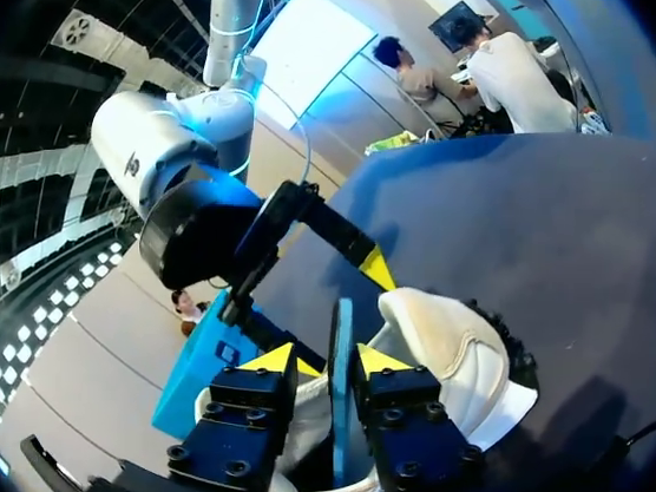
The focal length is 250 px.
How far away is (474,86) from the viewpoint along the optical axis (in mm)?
1248

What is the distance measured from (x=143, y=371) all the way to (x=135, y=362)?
0.101m

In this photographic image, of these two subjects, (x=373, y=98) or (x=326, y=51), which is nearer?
(x=326, y=51)

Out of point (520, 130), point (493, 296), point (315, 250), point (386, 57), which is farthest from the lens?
point (386, 57)

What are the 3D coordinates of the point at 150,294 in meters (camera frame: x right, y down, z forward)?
(-1.762, 0.473, 1.988)

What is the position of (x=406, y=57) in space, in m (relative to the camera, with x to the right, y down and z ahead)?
(0.554, -1.332, 1.322)

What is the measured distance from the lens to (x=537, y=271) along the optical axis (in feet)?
0.506

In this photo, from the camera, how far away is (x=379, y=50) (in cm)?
132.4

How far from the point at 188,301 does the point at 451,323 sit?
2.421m

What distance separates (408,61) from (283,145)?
1.295 metres

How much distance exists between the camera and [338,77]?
167.0 cm

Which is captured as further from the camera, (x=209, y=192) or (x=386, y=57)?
(x=386, y=57)

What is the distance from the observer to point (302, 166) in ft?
7.197

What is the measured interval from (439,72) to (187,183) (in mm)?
1773

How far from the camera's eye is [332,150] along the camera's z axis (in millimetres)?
2077

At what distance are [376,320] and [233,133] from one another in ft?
0.956

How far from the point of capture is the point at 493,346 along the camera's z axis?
0.309 ft

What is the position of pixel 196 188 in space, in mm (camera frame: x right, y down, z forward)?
(-76, -34, 127)

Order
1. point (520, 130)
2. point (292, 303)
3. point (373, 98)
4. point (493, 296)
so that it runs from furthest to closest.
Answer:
point (373, 98) → point (520, 130) → point (292, 303) → point (493, 296)

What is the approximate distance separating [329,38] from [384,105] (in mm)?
749

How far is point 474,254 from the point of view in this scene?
231 mm

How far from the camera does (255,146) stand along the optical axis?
210.3cm

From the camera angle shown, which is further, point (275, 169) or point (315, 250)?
point (275, 169)
